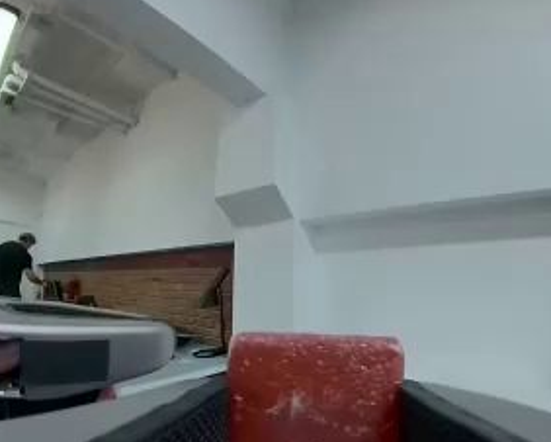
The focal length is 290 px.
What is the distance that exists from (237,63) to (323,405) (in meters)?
1.467

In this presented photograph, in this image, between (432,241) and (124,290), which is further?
(124,290)

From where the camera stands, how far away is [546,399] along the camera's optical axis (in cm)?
70.6

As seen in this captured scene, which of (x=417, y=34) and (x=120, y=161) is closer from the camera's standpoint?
(x=417, y=34)

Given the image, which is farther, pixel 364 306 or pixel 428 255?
pixel 364 306

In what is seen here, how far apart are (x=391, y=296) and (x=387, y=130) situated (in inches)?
28.42

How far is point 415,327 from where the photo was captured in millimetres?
1091

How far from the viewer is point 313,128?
1414mm

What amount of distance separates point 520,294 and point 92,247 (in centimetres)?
348.3

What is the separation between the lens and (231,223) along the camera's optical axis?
1574 mm

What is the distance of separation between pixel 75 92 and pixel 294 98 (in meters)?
2.322

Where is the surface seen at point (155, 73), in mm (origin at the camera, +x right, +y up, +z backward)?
(-1136, 1354, -2564)

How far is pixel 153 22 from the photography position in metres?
1.057

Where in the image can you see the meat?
(313, 415)

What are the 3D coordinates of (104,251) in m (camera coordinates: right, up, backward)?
(-1.640, -0.275, -2.696)

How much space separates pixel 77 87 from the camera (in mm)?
2740

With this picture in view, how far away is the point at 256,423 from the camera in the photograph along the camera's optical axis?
9.7 centimetres

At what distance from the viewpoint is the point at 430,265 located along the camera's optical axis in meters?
1.099
